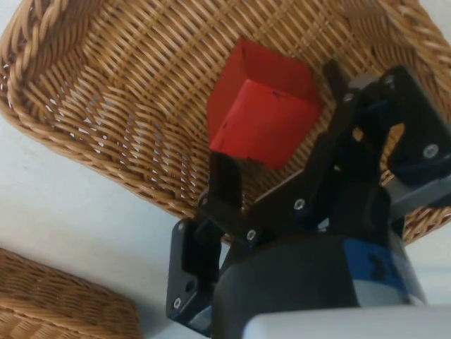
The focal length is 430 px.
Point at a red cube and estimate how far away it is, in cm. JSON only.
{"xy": [263, 104], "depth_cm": 23.3}
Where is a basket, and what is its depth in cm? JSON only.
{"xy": [107, 80], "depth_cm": 27.5}
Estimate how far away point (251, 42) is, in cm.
26.1
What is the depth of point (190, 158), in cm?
30.5
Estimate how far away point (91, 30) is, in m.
0.25
